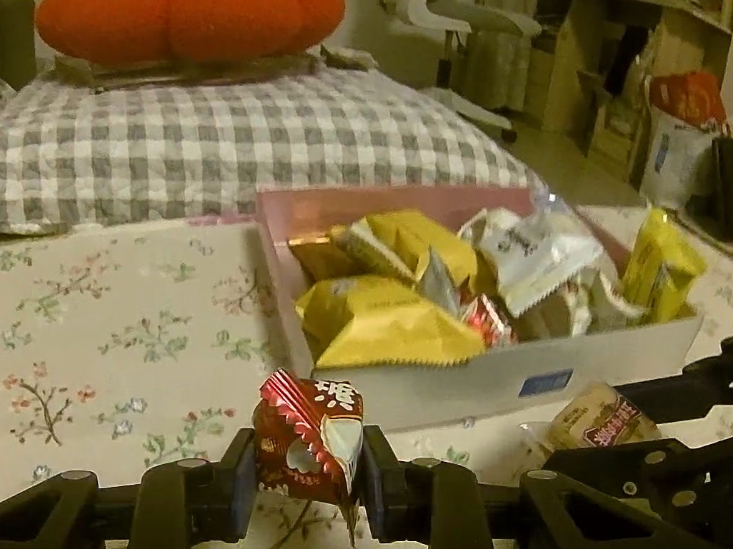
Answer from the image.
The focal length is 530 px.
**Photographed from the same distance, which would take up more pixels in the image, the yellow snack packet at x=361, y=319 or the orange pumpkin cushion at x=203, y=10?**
the orange pumpkin cushion

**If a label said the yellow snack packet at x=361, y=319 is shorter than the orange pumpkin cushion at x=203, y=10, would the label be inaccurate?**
no

